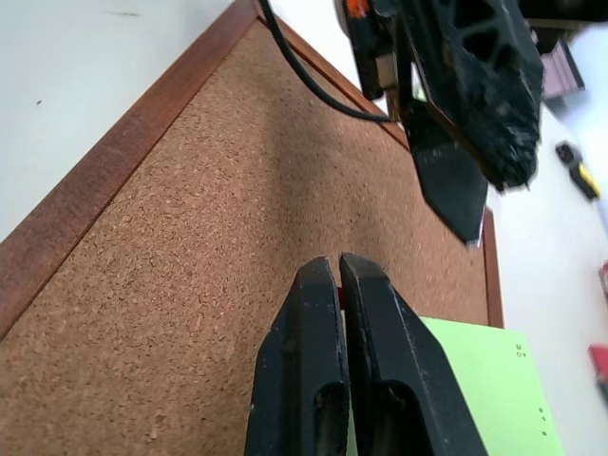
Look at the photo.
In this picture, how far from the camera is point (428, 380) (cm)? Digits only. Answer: 6.0
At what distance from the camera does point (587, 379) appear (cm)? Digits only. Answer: 36.7
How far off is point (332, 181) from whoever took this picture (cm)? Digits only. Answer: 23.2
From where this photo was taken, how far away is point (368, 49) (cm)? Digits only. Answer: 14.3
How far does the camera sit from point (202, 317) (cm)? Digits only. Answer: 14.8
